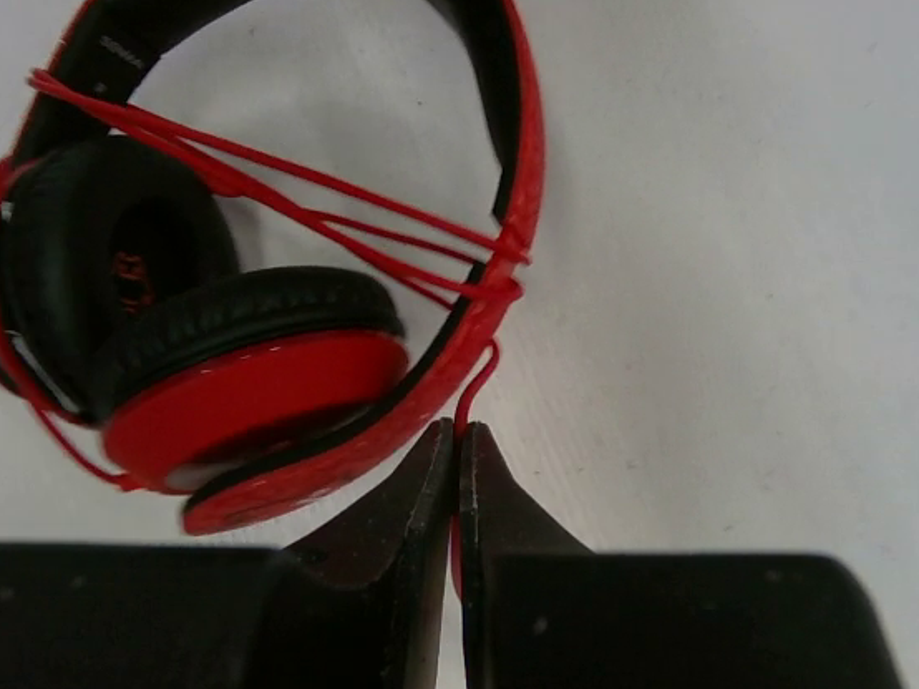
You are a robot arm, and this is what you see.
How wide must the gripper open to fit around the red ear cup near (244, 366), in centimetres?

Roughly 4.2 cm

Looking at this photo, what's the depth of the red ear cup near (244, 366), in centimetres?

Roughly 14.9 cm

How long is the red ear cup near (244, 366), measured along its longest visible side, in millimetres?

Roughly 76 mm

